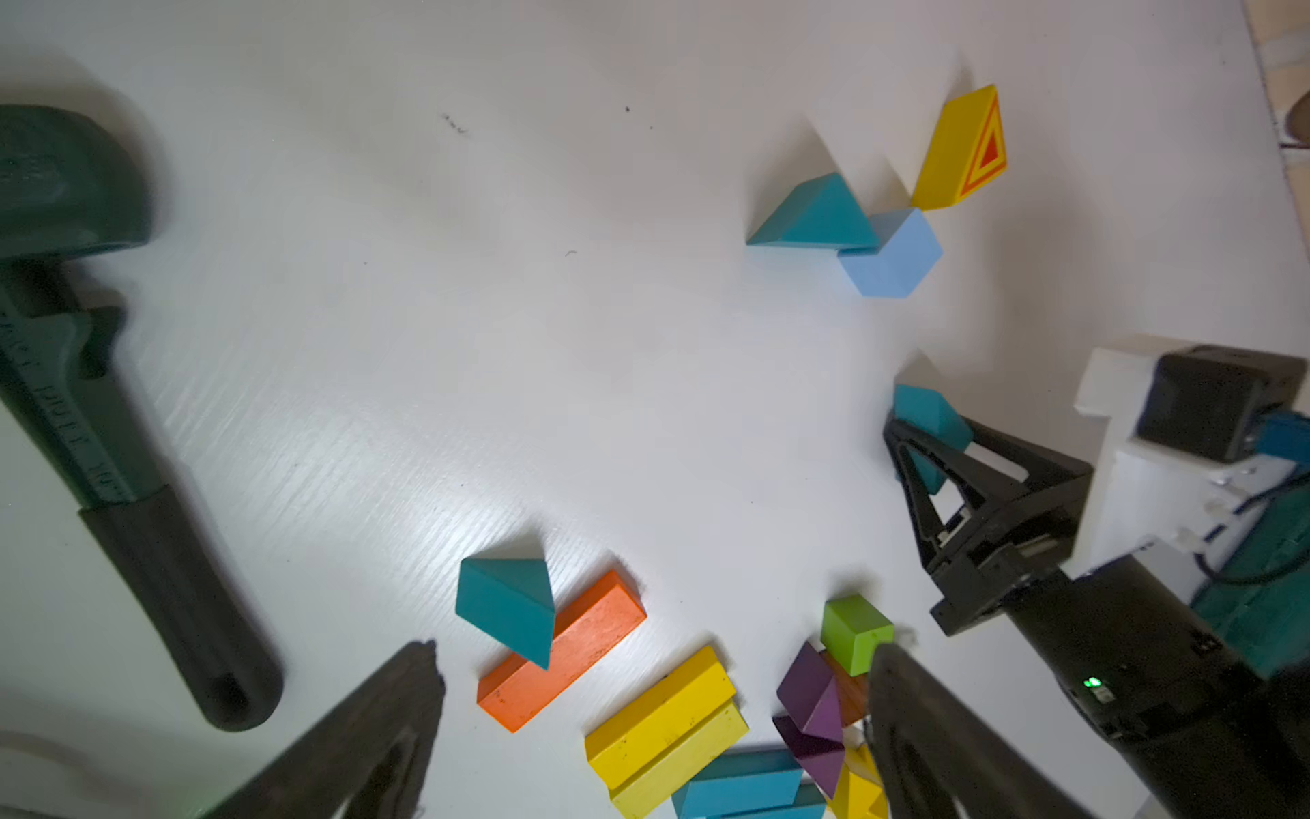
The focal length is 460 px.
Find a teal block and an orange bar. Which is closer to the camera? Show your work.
Teal block: pixel (816, 217), depth: about 20.3 cm
Orange bar: pixel (516, 692), depth: about 23.1 cm
Depths: 20.3 < 23.1
Answer: teal block
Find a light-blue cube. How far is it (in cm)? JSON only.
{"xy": [889, 268], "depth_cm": 22.2}
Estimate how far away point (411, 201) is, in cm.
18.1
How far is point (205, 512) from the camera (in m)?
0.184
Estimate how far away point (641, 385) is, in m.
0.227
